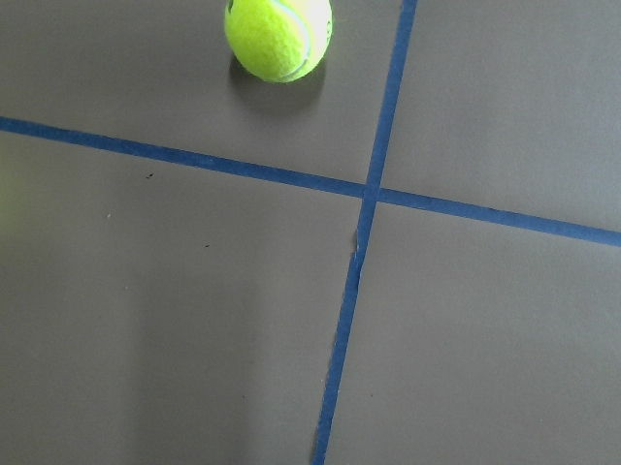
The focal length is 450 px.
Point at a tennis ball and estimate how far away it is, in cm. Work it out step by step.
Pixel: (278, 38)
Edge pixels: (228, 41), (328, 41)
Apparent size = 328 - 228 = 100 px
True size: about 6.1 cm
Distance from the camera = focal length * true size / apparent size = 450 * 6.1 / 100 = 27.4 cm
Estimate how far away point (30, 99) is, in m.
0.324
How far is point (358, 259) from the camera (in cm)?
32.9
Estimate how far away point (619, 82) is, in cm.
31.9
